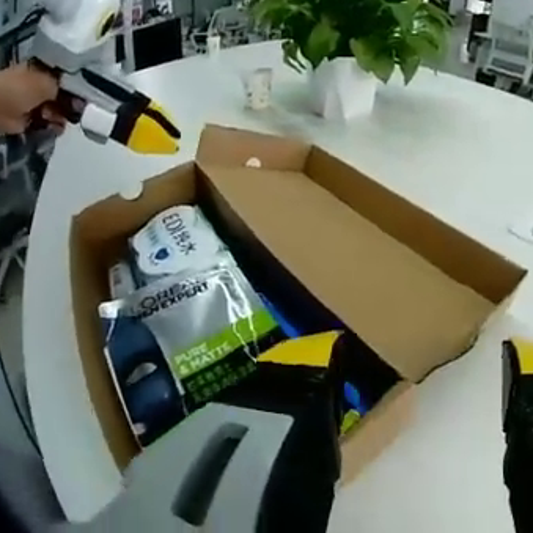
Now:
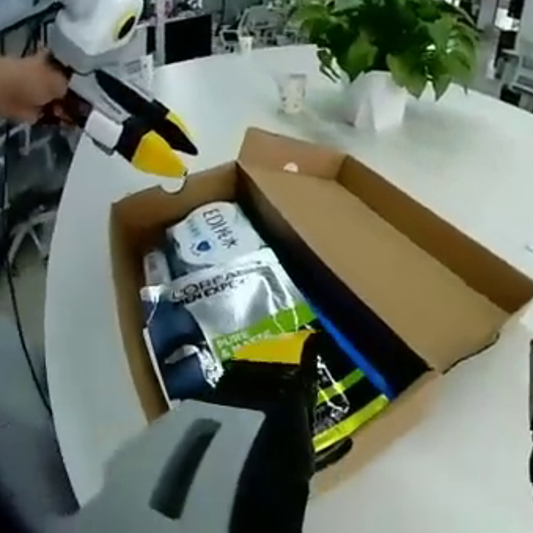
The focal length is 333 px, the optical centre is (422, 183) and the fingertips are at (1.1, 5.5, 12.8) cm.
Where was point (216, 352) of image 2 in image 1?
[174, 369]
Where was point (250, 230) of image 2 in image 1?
[210, 233]
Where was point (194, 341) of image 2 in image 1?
[152, 358]
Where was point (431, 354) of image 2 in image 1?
[402, 362]
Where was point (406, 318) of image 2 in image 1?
[374, 320]
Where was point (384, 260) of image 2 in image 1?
[351, 255]
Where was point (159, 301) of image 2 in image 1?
[117, 316]
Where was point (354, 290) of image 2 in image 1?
[313, 291]
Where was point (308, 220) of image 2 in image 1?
[268, 218]
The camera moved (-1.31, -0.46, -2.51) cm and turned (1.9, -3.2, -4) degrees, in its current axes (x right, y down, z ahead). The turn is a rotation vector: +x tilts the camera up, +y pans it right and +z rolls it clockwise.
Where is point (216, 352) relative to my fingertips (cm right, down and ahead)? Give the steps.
Same point in image 1: (174, 369)
Lens distortion: too large to triangulate
Depth ≈ 15.6 cm
Right of the camera ≈ -12.6 cm
Down from the camera ≈ 10.4 cm
From the fingertips = (right, down, depth) - fingertips = (-12.6, 10.4, 15.6) - (1.1, 5.5, 12.8) = (-13.7, 4.9, 2.8) cm
Is that point where the fingertips would close? no
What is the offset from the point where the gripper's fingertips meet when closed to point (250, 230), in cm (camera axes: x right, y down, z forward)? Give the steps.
Same point in image 1: (210, 233)
Lens distortion: too large to triangulate
Depth ≈ 26.8 cm
Right of the camera ≈ -15.4 cm
Down from the camera ≈ 4.2 cm
From the fingertips = (right, down, depth) - fingertips = (-15.4, 4.2, 26.8) - (1.1, 5.5, 12.8) = (-16.5, -1.3, 14.0) cm
Is that point where the fingertips would close? no
